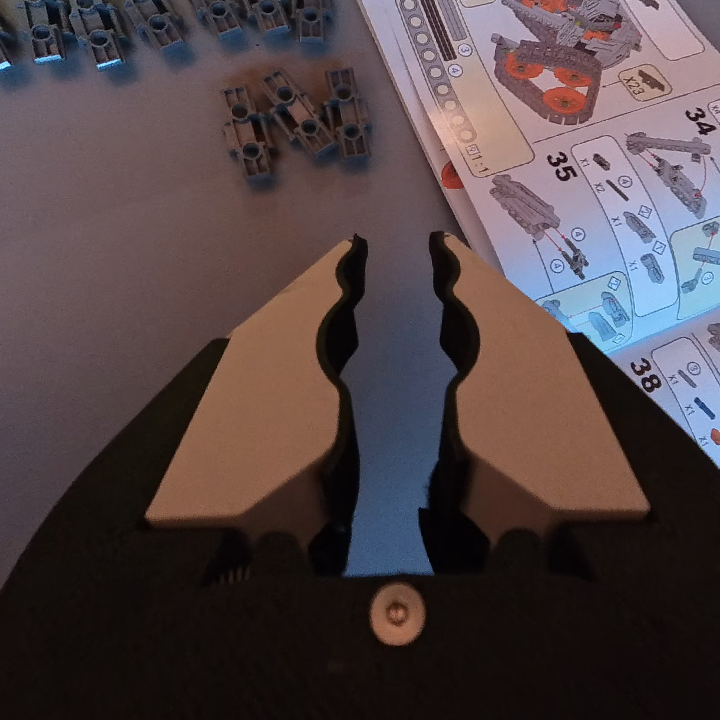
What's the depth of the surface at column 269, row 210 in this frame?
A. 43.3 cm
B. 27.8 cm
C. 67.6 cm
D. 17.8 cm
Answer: D
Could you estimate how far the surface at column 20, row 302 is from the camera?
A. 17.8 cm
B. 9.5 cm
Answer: A
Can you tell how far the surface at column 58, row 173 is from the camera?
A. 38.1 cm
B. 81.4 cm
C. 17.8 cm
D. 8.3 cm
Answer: C
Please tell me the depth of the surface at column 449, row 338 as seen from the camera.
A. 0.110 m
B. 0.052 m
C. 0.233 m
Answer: A
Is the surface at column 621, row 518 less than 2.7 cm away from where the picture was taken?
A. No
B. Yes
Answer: A
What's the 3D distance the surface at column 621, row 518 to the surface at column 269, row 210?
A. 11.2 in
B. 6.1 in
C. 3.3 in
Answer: B
